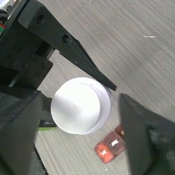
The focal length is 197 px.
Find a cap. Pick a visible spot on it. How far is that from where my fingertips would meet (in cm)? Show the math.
Where the fingertips would meet: pixel (78, 96), depth ≈ 14.9 cm
Cap: pixel (81, 105), depth ≈ 14.7 cm
Forward = object depth − fingertip depth = 14.7 − 14.9 = -0.2 cm
Right of the fingertips ≈ 0.2 cm
Down from the fingertips ≈ 0.7 cm
Straight-line distance = √(forward² + right² + down²) = √((-0.2)² + 0.2² + 0.7²) = 0.8 cm
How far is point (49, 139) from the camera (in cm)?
47.3
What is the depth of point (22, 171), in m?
0.108
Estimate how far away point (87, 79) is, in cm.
17.2
